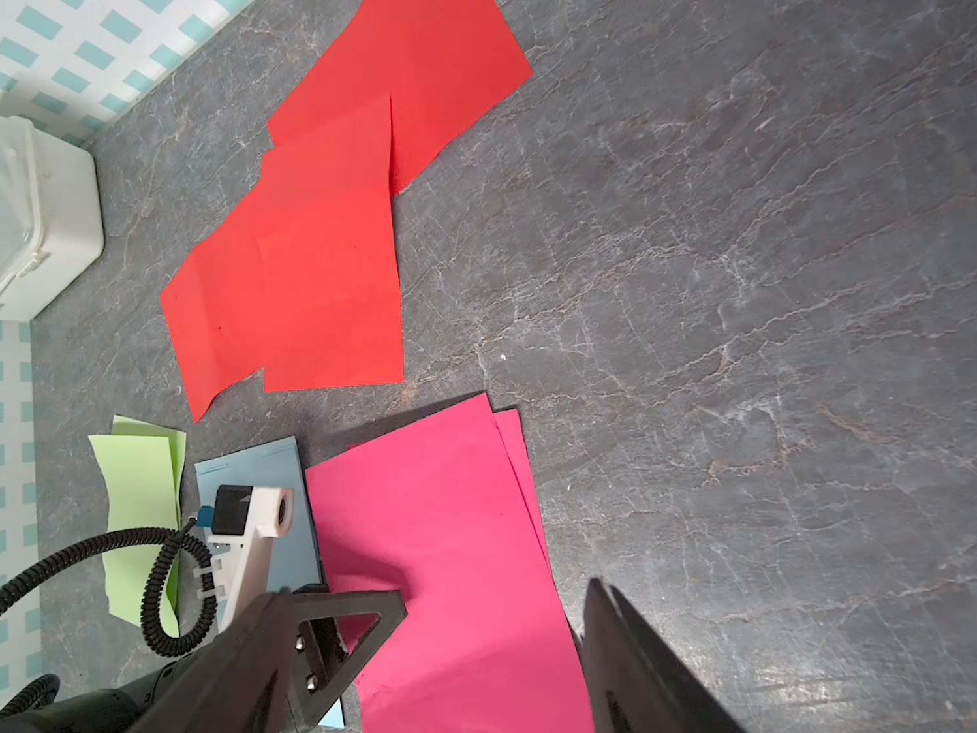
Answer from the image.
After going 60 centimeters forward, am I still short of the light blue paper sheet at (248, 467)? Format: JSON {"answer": false}
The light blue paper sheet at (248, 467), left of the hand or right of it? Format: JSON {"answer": "left"}
